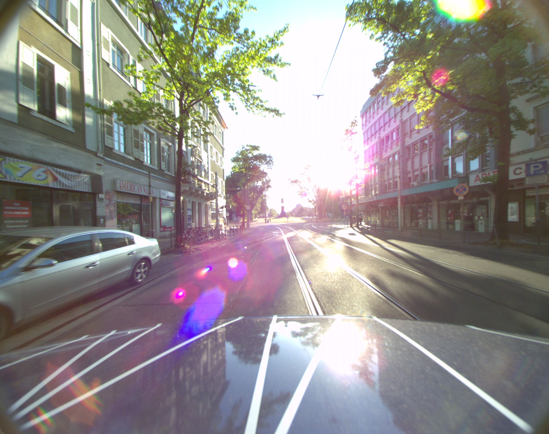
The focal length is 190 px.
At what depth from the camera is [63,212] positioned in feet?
29.0

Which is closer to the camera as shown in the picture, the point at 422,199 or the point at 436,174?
the point at 436,174

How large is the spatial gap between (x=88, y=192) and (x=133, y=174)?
3.57 metres

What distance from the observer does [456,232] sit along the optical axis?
43.5ft

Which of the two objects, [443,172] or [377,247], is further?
[443,172]

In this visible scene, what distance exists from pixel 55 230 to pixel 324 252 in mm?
10481

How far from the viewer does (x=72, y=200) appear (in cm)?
881

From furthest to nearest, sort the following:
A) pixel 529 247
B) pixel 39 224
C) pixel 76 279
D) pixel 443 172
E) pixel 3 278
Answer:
pixel 443 172 > pixel 39 224 > pixel 529 247 > pixel 76 279 > pixel 3 278

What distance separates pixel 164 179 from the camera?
48.5ft

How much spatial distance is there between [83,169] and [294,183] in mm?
57318

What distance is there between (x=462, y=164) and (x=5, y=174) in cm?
2587

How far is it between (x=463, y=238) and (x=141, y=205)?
63.9 feet

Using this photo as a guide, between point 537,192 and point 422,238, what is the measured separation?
6247mm

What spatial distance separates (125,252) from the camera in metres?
4.55

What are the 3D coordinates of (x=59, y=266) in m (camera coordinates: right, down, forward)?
(-4.96, 1.08, 4.42)

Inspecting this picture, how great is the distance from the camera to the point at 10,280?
258 centimetres

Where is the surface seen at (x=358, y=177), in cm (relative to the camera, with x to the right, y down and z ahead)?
(1093, -544, 2543)

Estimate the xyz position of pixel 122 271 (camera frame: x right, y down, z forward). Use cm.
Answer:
(-338, 116, 426)

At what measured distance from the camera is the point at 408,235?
13538 millimetres

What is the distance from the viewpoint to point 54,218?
7.27m

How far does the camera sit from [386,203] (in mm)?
25713

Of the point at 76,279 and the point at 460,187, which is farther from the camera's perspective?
the point at 460,187

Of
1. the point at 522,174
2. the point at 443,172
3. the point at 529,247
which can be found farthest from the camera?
the point at 443,172
